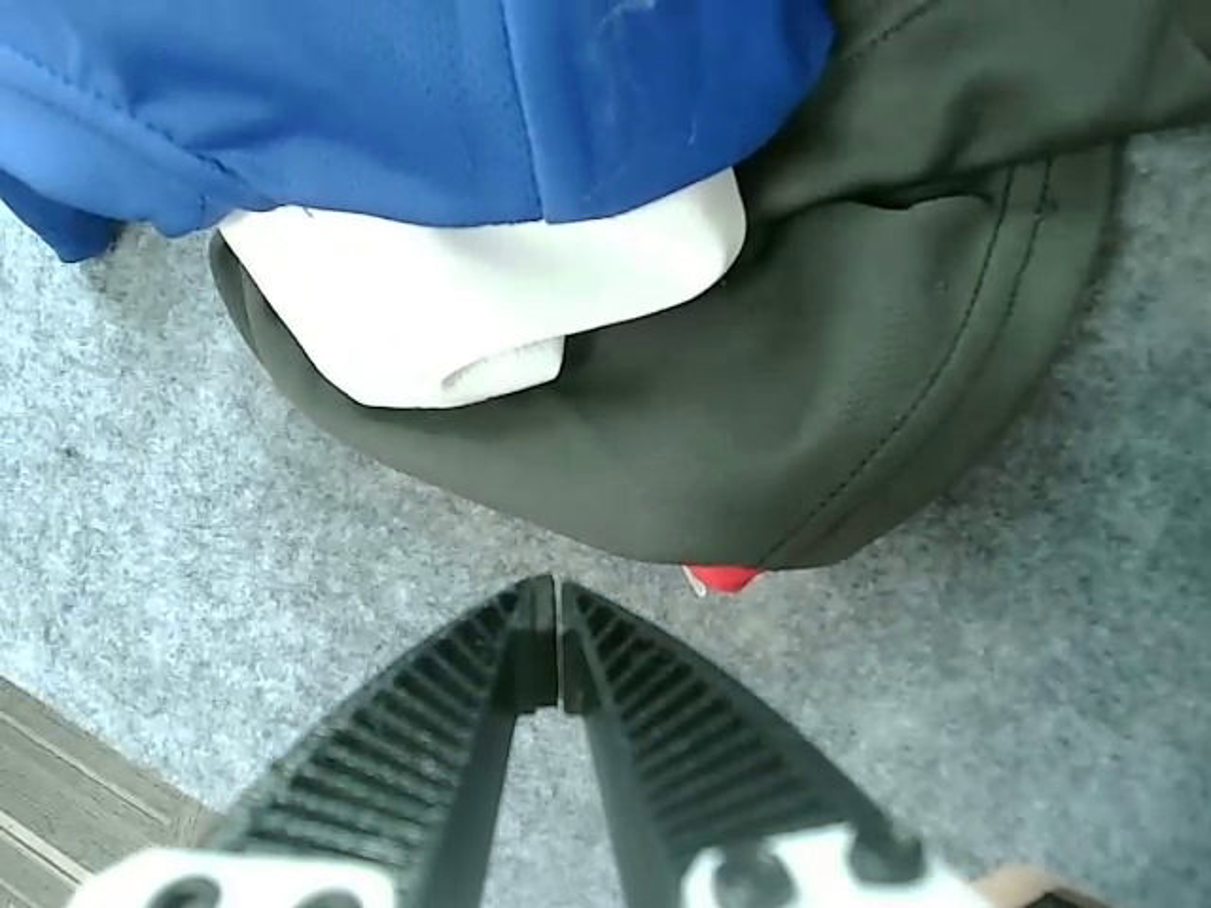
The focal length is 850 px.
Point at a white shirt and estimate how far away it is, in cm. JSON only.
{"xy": [475, 286], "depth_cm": 14.8}
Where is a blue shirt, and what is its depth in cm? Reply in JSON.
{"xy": [377, 93], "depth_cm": 11.7}
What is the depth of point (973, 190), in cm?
16.2
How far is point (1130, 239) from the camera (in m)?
0.167
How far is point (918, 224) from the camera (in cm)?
15.2
